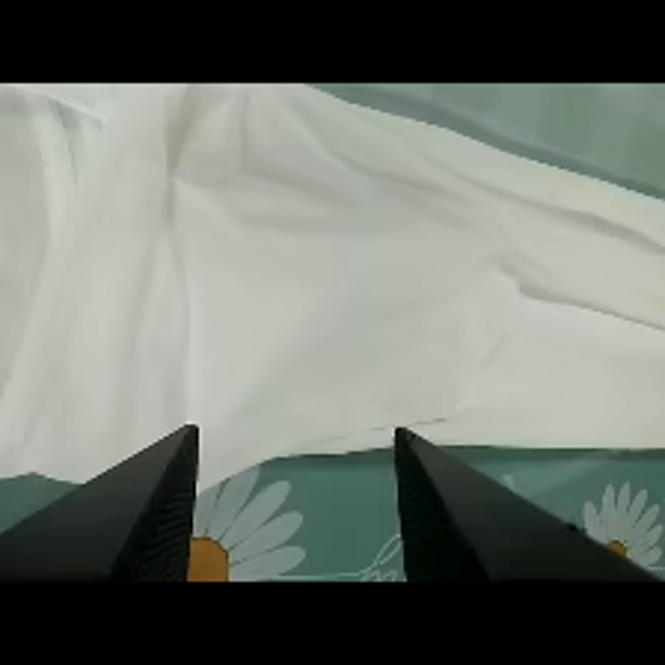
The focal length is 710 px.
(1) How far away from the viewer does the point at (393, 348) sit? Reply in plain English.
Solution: About 36.6 centimeters from the camera.
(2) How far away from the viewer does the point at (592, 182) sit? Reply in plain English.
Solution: About 42.6 centimeters from the camera.
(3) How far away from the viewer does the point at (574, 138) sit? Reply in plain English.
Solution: About 41.4 centimeters from the camera.
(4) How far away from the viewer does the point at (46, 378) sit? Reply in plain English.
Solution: About 28.0 centimeters from the camera.
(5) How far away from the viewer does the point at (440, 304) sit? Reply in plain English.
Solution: About 37.8 centimeters from the camera.
